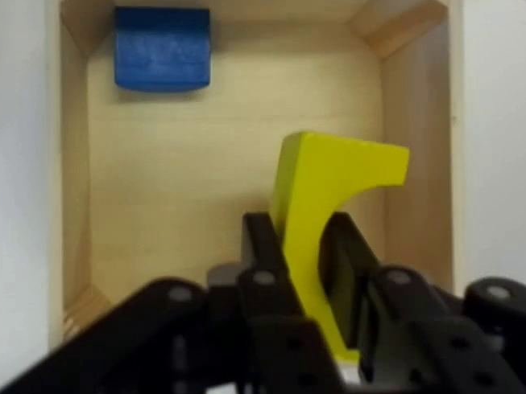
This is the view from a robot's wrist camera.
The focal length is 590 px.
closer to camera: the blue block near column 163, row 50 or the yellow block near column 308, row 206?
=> the yellow block
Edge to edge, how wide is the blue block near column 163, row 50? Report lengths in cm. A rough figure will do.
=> 4 cm
